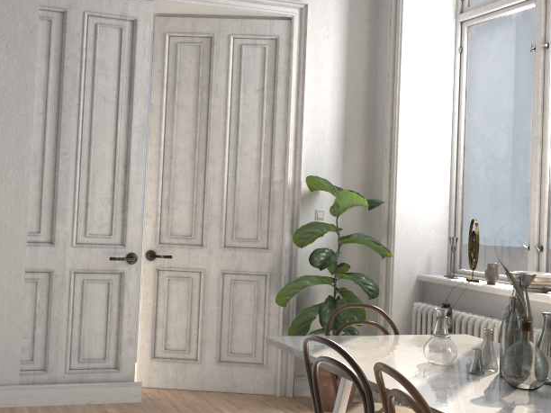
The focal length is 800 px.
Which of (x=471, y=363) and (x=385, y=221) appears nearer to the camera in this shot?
(x=471, y=363)

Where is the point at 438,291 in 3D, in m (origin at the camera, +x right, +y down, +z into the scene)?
(1.16, 0.61, 5.87)

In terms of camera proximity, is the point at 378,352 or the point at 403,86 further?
the point at 403,86

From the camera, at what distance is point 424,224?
19.7ft

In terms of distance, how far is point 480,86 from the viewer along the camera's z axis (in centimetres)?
588

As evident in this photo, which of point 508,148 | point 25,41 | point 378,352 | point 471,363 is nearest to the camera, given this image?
point 471,363

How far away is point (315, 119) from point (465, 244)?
1.43 meters

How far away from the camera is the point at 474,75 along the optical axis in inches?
234

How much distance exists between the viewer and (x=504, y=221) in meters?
5.60

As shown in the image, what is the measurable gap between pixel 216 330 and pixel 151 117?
167 centimetres

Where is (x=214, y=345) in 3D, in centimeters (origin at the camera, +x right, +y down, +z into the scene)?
(-45, 104, 596)

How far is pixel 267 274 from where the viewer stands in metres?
5.97

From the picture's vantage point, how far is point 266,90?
5.99 meters

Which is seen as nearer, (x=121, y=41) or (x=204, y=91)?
(x=121, y=41)

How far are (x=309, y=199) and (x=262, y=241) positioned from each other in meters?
0.48

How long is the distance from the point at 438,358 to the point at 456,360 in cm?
20

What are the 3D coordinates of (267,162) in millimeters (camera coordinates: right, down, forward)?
(-59, -331, 5987)

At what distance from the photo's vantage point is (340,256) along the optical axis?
615 centimetres

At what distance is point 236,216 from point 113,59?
147 centimetres

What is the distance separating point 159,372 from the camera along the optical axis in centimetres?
596

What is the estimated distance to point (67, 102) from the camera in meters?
5.32

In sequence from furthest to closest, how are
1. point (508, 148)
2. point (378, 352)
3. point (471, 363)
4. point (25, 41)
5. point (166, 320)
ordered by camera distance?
point (166, 320) > point (508, 148) > point (25, 41) > point (378, 352) > point (471, 363)

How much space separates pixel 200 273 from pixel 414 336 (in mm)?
2332
